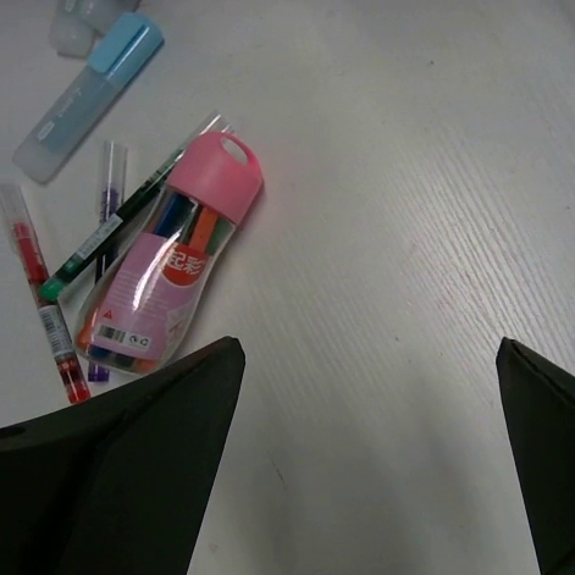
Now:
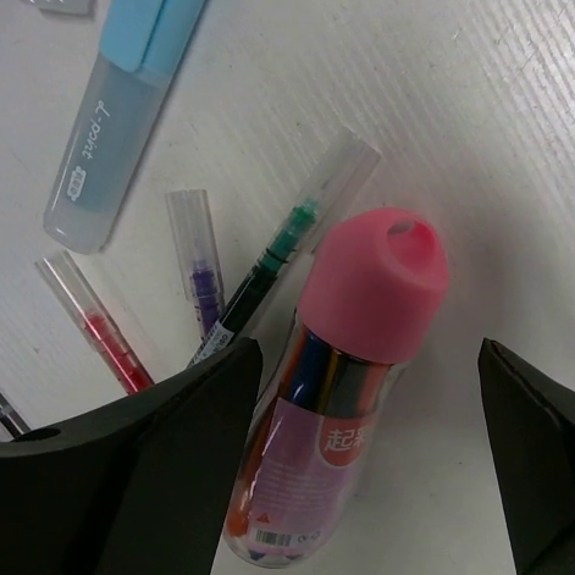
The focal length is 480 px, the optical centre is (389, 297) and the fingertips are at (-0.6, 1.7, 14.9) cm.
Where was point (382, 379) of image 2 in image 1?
[219, 228]
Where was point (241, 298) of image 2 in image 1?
[132, 198]
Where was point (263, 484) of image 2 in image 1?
[114, 287]
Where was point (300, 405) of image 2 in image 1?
[157, 234]
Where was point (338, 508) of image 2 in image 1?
[169, 323]
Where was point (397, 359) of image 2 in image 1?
[228, 212]
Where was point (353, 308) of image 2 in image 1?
[202, 170]
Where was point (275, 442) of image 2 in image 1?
[130, 258]
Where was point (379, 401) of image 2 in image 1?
[215, 249]
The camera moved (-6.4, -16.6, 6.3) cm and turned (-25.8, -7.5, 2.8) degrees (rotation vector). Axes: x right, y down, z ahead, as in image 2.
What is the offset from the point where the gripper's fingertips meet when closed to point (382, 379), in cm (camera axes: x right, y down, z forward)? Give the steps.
In image 1: (219, 228)
Lens distortion: small
With the camera's turn undone = (219, 228) rotated by (25.8, 7.5, -2.8) degrees = (254, -9)
Parallax in y = -9 - 379 = -388 px
Pixels from centre = -9 - 297 = -306 px
Depth = (focal length · move down - pixels from centre · move ahead) / parallax = (480 · (-16.6) - (-306) · 6.3) / (-388) = (-7968 - (-1927.8)) / (-388) = -6040.2 / (-388) = 15.6 cm
Right of the camera = (x - centre x) · depth / focal length = (382 - 389) · 15.6 / 480 = -0.2 cm
Down from the camera = (y - centre y) · depth / focal length = (379 - 297) · 15.6 / 480 = 2.7 cm
From the fingertips = (right, down, depth) - fingertips = (-0.2, 2.7, 15.6) - (-0.6, 1.7, 14.9) = (0.4, 1.0, 0.7) cm
Between the fingers? maybe
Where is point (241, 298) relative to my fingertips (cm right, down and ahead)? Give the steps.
In image 1: (132, 198)
Lens distortion: small
With the camera's turn undone = (132, 198) rotated by (25.8, 7.5, -2.8) degrees = (153, -39)
Parallax in y = -39 - 298 = -337 px
Pixels from centre = -39 - 297 = -336 px
Depth = (focal length · move down - pixels from centre · move ahead) / parallax = (480 · (-16.6) - (-336) · 6.3) / (-337) = (-7968 - (-2116.8)) / (-337) = -5851.2 / (-337) = 17.4 cm
Right of the camera = (x - centre x) · depth / focal length = (241 - 389) · 17.4 / 480 = -5.4 cm
Down from the camera = (y - centre y) · depth / focal length = (298 - 297) · 17.4 / 480 = 0.0 cm
From the fingertips = (right, down, depth) - fingertips = (-5.4, 0.0, 17.4) - (-0.6, 1.7, 14.9) = (-4.8, -1.7, 2.5) cm
Between the fingers? no
